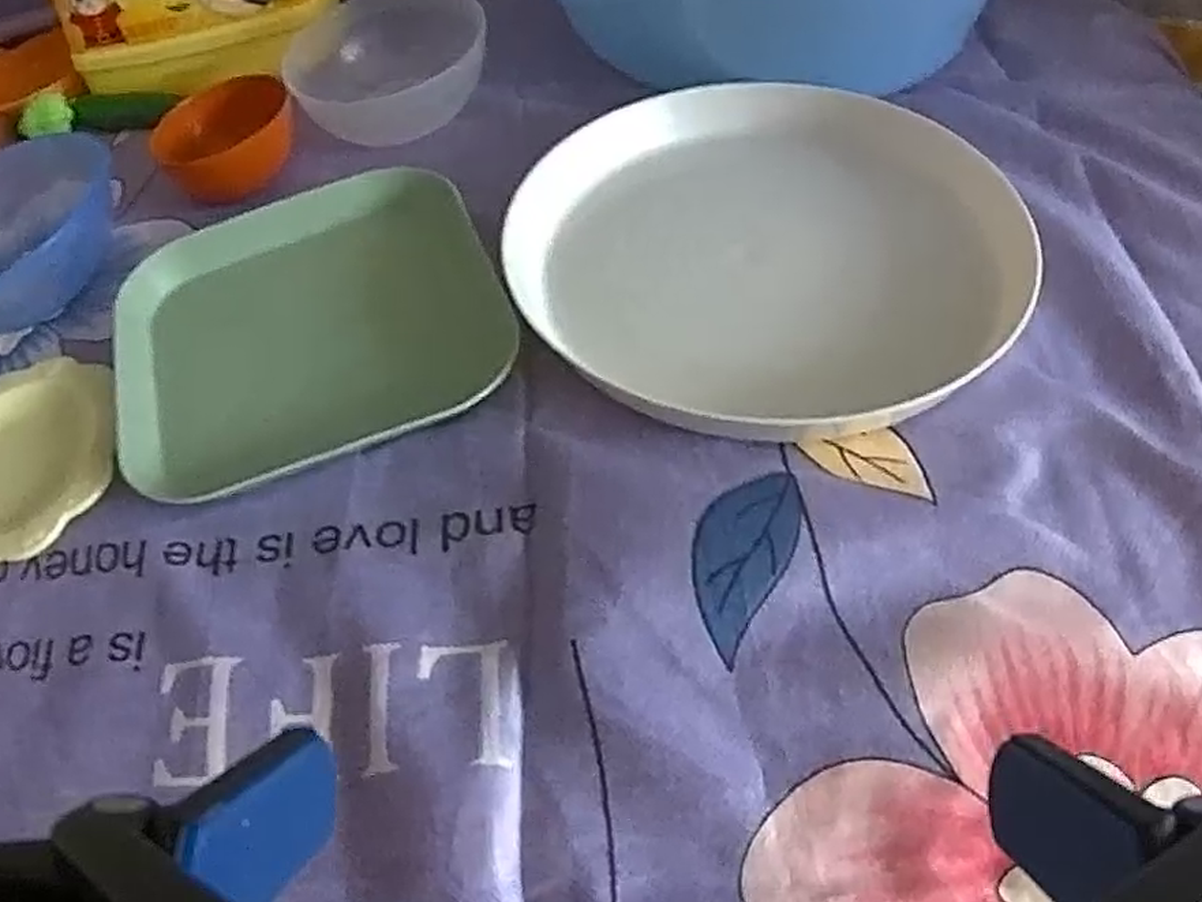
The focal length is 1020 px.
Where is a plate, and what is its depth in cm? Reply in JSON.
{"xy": [745, 257], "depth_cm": 36.3}
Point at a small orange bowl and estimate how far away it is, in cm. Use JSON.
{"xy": [253, 120], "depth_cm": 40.9}
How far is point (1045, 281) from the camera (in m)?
0.351
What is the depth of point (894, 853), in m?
0.235
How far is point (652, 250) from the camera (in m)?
0.367
